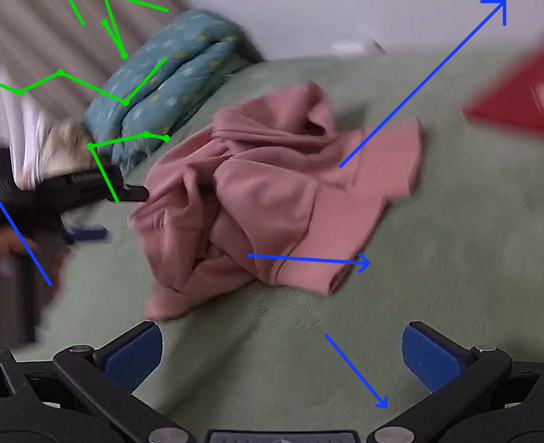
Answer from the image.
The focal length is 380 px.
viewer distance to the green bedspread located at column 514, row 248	20.8 cm
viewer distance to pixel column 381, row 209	30.9 cm
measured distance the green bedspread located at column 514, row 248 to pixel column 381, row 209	12.2 cm
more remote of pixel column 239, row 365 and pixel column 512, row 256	pixel column 239, row 365
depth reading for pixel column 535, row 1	33.7 cm
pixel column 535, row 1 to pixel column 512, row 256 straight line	37.7 cm
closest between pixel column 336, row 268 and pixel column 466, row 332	pixel column 466, row 332
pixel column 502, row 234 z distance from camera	21.9 cm
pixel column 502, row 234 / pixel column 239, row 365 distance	21.7 cm
